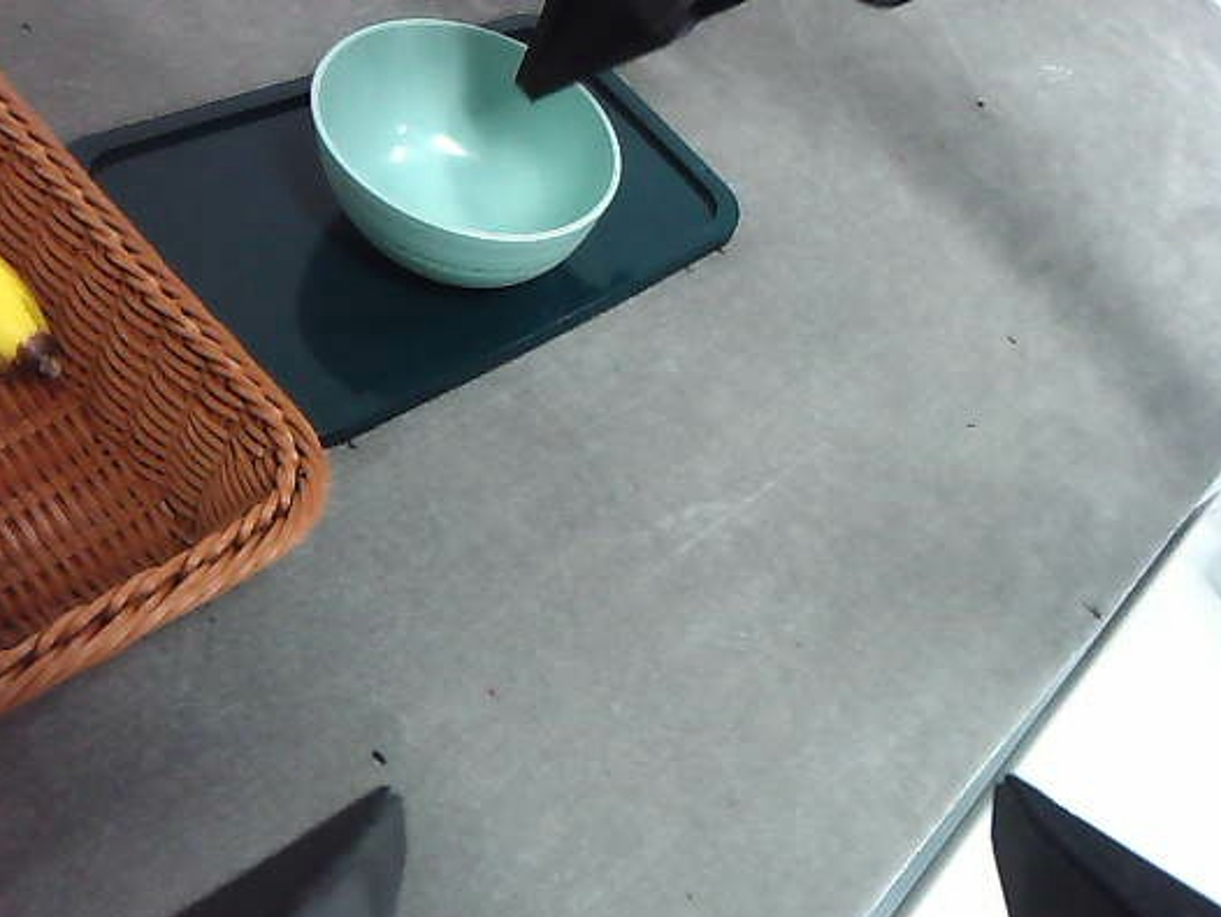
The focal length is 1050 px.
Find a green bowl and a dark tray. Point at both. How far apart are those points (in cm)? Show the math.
Green bowl: at (470, 179), depth ≈ 47.7 cm
Dark tray: at (363, 337), depth ≈ 42.0 cm
Gap in the image plane ≈ 8.8 cm
Depth gap = 47.7 - 42.0 = 5.7 cm
Straight-line distance = sqrt(gap in the image plane^2 + depth gap^2) = sqrt(8.8^2 + 5.7^2) = 10.5 cm
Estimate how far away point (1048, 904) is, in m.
0.104
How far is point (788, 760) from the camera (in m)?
0.398
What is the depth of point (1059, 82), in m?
0.719
